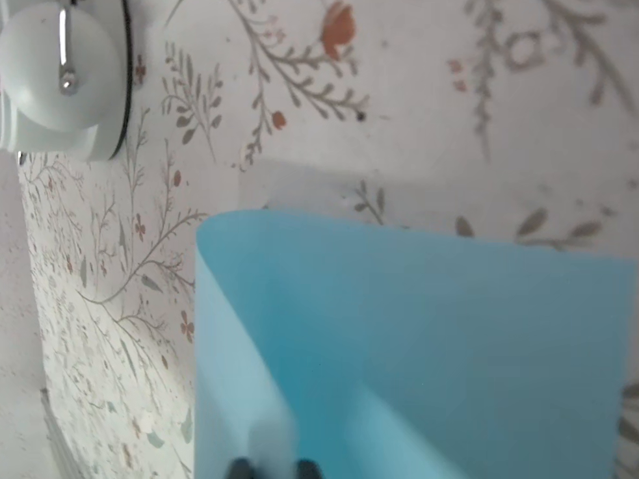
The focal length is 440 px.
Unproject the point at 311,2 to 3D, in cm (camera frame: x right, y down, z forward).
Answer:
(-0.3, -5.7, 11.2)

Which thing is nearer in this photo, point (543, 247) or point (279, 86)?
point (543, 247)

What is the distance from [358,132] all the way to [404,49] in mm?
20

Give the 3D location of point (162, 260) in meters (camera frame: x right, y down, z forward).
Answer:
(-0.079, 0.010, 0.210)

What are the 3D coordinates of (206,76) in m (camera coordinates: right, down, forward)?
(-0.042, -0.055, 0.154)

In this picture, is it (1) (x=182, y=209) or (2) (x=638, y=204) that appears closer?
(2) (x=638, y=204)

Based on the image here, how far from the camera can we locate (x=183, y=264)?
19.1 centimetres

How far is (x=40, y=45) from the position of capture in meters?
0.16

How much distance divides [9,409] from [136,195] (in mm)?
608

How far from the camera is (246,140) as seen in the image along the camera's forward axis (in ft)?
0.46

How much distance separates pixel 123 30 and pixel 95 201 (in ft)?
0.41

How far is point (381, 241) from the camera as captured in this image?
10.6cm

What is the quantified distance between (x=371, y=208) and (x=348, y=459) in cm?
5.9

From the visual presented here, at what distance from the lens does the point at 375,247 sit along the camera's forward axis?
107mm

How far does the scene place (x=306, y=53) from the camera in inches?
4.56

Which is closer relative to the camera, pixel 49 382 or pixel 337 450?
pixel 337 450

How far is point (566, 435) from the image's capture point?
0.08 m

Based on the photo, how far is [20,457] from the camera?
0.64 meters

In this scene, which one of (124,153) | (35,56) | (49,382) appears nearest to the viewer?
(35,56)

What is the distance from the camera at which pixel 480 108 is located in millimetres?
85

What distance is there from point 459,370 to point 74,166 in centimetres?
31.6

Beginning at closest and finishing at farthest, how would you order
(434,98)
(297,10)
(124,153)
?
(434,98) < (297,10) < (124,153)
